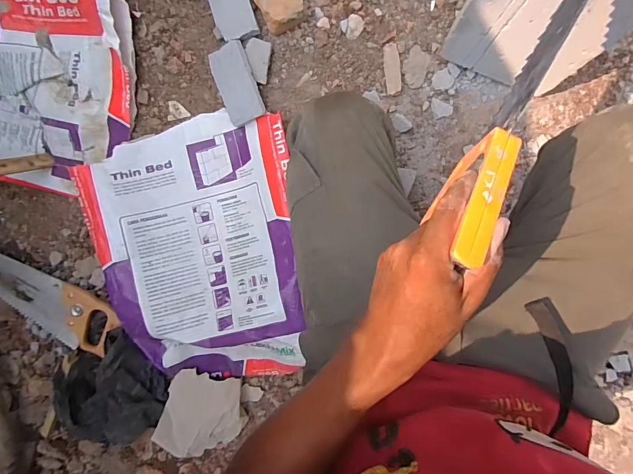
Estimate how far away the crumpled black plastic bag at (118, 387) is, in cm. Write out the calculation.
Opposite edges: (67, 431), (146, 357)
Physical size ≈ 22.5 cm
Size in the image = √((146 − 67)² + (431 − 357)²) = 108 px
Focal length ≈ 380 px
Depth = focal length × physical size / size in the image = 380 × 22.5 / 108 = 79.2 cm
